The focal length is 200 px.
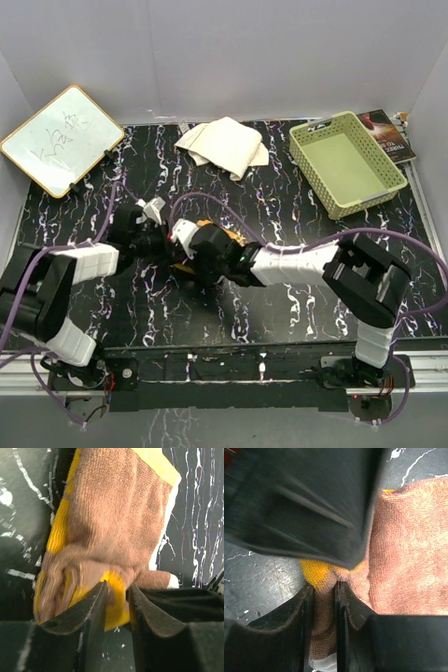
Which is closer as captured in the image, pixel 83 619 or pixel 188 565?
pixel 83 619

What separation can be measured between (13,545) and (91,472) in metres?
0.062

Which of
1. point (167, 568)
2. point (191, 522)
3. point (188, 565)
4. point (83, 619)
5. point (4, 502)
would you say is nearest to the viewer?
point (83, 619)

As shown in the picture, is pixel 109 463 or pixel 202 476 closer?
pixel 109 463

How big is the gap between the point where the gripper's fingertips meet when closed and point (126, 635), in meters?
0.110

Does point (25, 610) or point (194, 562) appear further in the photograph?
point (194, 562)

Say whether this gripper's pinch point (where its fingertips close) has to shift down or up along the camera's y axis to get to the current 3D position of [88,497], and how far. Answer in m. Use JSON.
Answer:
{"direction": "up", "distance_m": 0.058}

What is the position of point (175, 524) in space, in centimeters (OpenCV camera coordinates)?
(8.4, -4.7, 26.5)

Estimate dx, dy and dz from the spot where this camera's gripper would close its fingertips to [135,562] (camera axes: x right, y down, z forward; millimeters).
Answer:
(18, -18, 31)

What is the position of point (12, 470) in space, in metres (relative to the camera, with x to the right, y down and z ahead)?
(-0.052, -0.047, 0.107)

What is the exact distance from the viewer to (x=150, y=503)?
17.4 centimetres

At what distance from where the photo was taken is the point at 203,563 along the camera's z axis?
0.402m

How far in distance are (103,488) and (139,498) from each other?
0.043m

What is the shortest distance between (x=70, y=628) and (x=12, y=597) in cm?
7.0

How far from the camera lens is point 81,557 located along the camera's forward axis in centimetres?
13.1

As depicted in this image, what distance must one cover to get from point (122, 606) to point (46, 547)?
0.240 ft

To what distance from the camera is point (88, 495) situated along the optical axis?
121mm

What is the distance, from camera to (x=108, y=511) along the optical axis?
5.25 inches

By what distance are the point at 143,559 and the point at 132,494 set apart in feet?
0.214

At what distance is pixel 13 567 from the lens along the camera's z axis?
0.119m

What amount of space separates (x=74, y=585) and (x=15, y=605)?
0.123 ft

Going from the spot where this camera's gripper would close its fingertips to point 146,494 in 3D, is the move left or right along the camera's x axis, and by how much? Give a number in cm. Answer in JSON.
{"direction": "right", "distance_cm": 2.5}

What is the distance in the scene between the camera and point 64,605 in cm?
13.0

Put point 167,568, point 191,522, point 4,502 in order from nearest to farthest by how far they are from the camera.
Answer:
point 4,502 → point 167,568 → point 191,522

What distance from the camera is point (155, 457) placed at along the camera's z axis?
0.508ft

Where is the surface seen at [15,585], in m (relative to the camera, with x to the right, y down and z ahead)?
(-0.058, 0.016, 0.123)

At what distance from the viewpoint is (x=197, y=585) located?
405 millimetres
